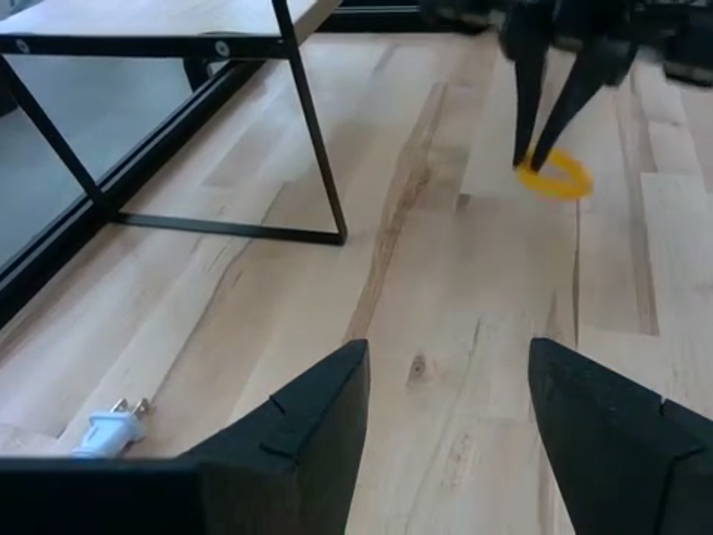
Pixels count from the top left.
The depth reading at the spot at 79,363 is 306 mm.
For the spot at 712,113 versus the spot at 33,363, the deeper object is the spot at 712,113.
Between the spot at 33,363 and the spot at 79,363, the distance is 30 mm.
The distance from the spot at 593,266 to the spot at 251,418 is 275 mm.
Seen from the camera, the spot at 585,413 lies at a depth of 76 mm.
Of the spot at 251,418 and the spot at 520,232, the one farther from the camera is the spot at 520,232.
